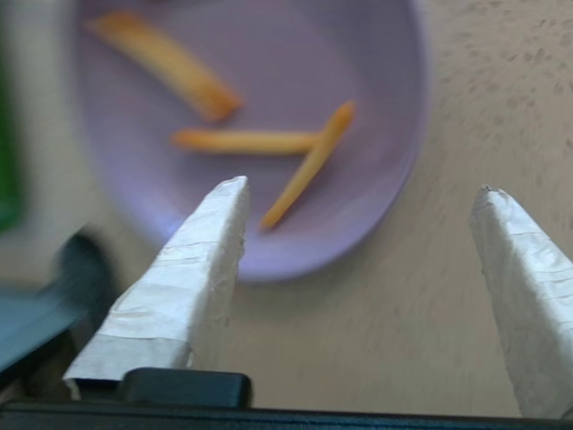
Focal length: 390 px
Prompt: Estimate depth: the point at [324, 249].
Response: ~208 mm

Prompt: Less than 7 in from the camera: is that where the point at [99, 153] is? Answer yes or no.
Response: No

